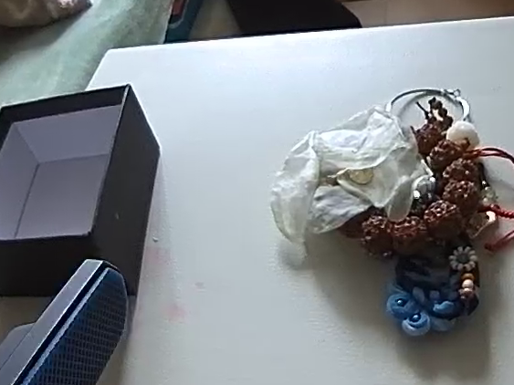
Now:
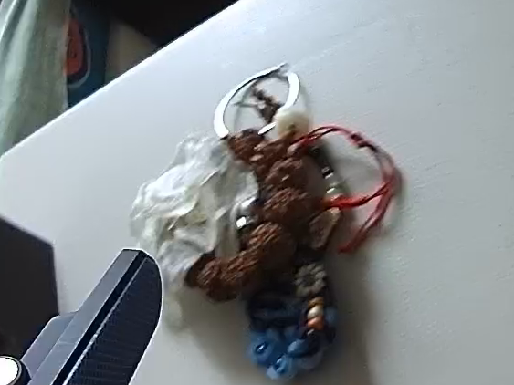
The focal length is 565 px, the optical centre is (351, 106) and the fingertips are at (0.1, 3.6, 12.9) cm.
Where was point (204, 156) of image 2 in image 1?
[394, 130]
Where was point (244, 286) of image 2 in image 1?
[408, 244]
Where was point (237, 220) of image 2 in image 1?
[415, 191]
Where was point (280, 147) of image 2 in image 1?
[459, 149]
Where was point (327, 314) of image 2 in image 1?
[475, 289]
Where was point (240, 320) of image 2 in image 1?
[384, 275]
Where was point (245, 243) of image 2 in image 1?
[420, 210]
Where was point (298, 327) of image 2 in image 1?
[445, 293]
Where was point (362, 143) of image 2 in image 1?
out of view
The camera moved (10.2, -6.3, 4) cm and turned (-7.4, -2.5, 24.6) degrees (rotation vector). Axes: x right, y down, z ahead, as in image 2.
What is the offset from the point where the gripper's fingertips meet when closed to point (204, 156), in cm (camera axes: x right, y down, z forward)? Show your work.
Same point in image 1: (394, 130)
Lens distortion: small
Corrected for the turn = (394, 130) rotated by (7.4, 2.5, -24.6) degrees = (409, 33)
Parallax in x = 409 − 204 = 205 px
Pixels from centre = 409 − 351 = 58 px
Depth = (focal length × move right − pixels from centre × move ahead) ÷ parallax = (565 × 10.2 − 58 × 4) ÷ 205 = (5763 − 232) ÷ 205 = 5531 ÷ 205 = 27.0 cm
Right of the camera ≈ -7.2 cm
Down from the camera ≈ 2.5 cm
From the fingertips = (right, down, depth) − fingertips = (-7.2, 2.5, 27.0) − (0.1, 3.6, 12.9) = (-7.3, -1.1, 14.1) cm
Would the fingertips close on that exact spot? no
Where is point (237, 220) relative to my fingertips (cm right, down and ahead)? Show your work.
Same point in image 1: (415, 191)
Lens distortion: small
Corrected for the turn = (415, 191) rotated by (7.4, 2.5, -24.6) degrees = (453, 80)
Parallax in x = 453 − 237 = 216 px
Pixels from centre = 453 − 351 = 102 px
Depth = (focal length × move right − pixels from centre × move ahead) ÷ parallax = (565 × 10.2 − 102 × 4) ÷ 216 = (5763 − 408) ÷ 216 = 5355 ÷ 216 = 24.8 cm
Right of the camera ≈ -5.1 cm
Down from the camera ≈ 5.2 cm
From the fingertips = (right, down, depth) − fingertips = (-5.1, 5.2, 24.8) − (0.1, 3.6, 12.9) = (-5.2, 1.6, 11.9) cm
Would the fingertips close on that exact spot? no
